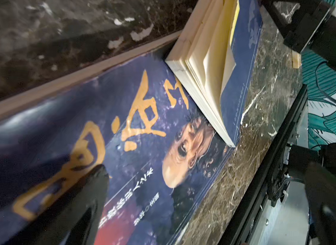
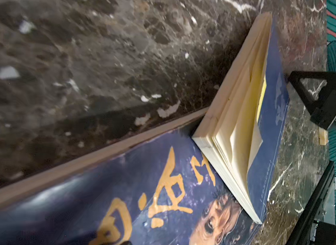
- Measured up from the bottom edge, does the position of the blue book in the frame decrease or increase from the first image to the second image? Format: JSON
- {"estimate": "decrease"}
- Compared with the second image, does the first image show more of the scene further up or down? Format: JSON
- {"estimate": "down"}
